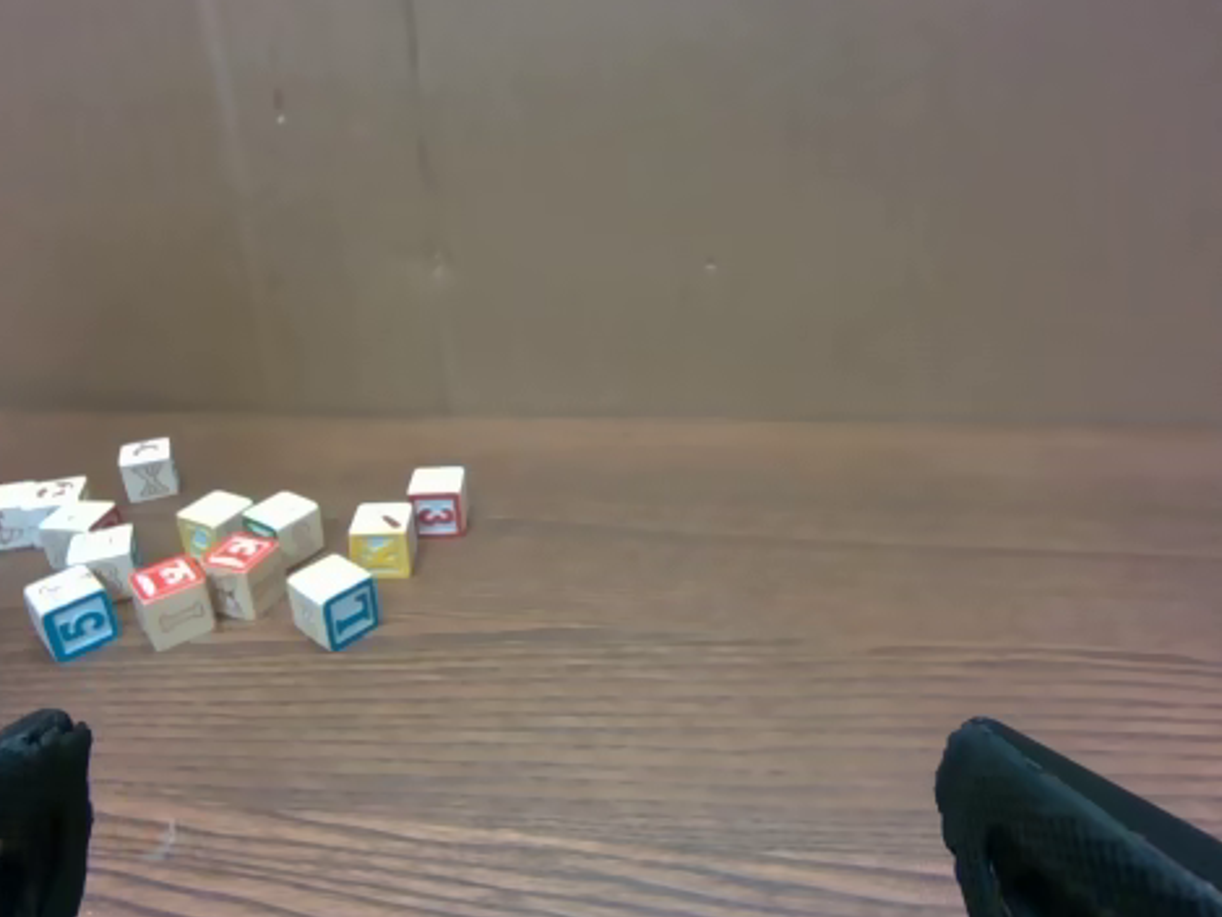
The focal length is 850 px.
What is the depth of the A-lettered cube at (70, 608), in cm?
42.0
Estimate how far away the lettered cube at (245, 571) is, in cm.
43.5
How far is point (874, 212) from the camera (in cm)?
54.2
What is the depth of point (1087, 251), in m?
0.532
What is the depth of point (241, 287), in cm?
63.4
